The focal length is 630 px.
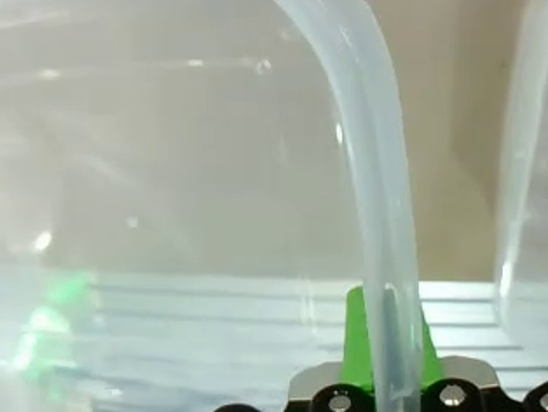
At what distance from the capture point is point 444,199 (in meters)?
0.395

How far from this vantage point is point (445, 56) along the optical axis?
35.4 centimetres

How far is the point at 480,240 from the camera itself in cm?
40.6

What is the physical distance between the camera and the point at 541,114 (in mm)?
363

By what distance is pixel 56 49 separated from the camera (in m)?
0.362

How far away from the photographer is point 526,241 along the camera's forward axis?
403mm

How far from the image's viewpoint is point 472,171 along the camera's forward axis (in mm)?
385

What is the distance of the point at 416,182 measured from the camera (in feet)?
1.288
